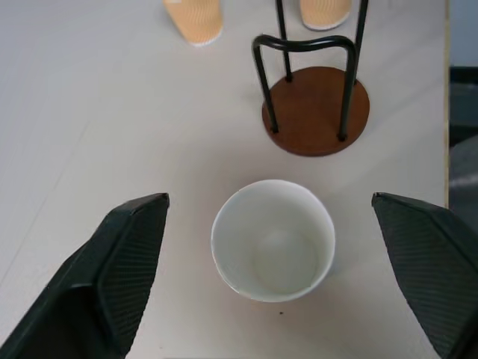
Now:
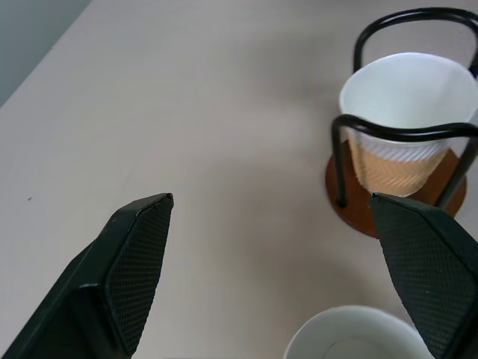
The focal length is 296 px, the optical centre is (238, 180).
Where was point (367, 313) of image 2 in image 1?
[280, 185]
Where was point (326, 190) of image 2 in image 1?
[263, 121]
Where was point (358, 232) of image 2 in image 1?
[289, 152]
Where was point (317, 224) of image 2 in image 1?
[255, 149]
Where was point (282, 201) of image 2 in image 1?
[226, 133]
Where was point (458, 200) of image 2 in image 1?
[365, 120]
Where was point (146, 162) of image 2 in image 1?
[101, 110]
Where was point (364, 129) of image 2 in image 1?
[275, 44]
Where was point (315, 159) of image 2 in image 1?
[254, 96]
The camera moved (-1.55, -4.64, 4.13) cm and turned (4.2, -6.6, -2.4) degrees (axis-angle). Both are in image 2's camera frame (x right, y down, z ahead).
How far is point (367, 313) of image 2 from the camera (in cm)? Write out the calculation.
Same point in image 1: (280, 185)
Lens distortion: small
With the camera's turn undone = (280, 185) rotated by (-4.2, 6.6, 2.4) degrees = (315, 210)
Disparity in y = 210 - 313 = -103 px
Pixels from centre = 210 - 180 = 30 px
Depth = (focal length * move down - pixels from centre * move ahead) / disparity = (296 * (-4.64) - 30 * 4.13) / (-103) = (-1373.44 - 123.9) / (-103) = -1497.34 / (-103) = 14.5 cm
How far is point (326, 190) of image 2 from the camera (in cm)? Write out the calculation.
Same point in image 1: (263, 121)
Lens distortion: small
With the camera's turn undone = (263, 121) rotated by (-4.2, 6.6, 2.4) degrees = (299, 144)
Disparity in y = 144 - 190 = -46 px
Pixels from centre = 144 - 180 = -36 px
Depth = (focal length * move down - pixels from centre * move ahead) / disparity = (296 * (-4.64) - (-36) * 4.13) / (-46) = (-1373.44 - (-148.68)) / (-46) = -1224.76 / (-46) = 26.6 cm
